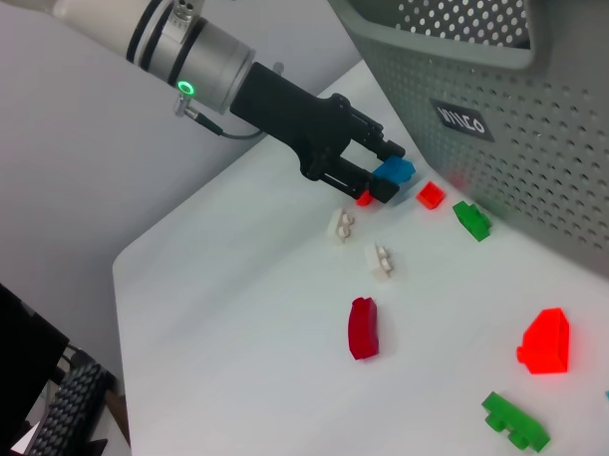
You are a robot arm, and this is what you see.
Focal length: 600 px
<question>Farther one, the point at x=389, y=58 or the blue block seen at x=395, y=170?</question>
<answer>The blue block seen at x=395, y=170</answer>
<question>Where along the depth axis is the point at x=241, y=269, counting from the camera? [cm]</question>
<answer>58.1 cm</answer>
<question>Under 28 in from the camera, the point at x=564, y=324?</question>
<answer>Yes</answer>
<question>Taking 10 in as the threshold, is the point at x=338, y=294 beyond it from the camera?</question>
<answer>Yes</answer>
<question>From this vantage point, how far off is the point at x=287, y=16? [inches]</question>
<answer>30.6 in</answer>
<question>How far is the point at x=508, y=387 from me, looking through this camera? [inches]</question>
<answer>12.8 in</answer>
